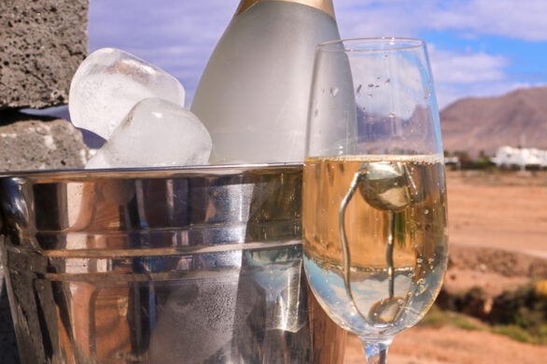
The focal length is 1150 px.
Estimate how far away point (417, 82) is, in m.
0.58
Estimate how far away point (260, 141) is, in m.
0.58
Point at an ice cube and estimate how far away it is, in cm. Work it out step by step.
Location: (155, 138)
Edges: (88, 161), (206, 130)
Apparent size = √((206 − 88)² + (161 − 130)²) = 122 px
Actual size ≈ 6.2 cm
Depth = focal length × actual size ÷ apparent size = 1150 × 6.2 ÷ 122 = 58.4 cm
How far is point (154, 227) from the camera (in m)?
0.58
